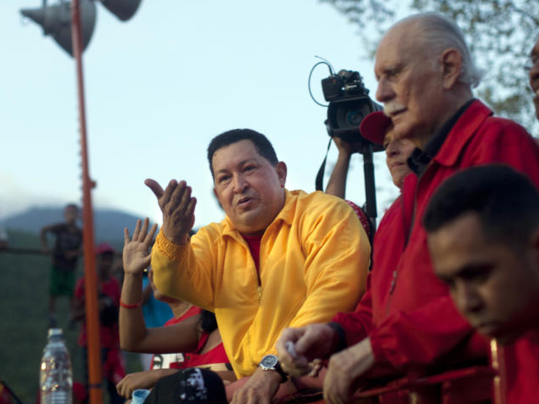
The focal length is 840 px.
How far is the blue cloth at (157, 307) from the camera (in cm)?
641.4
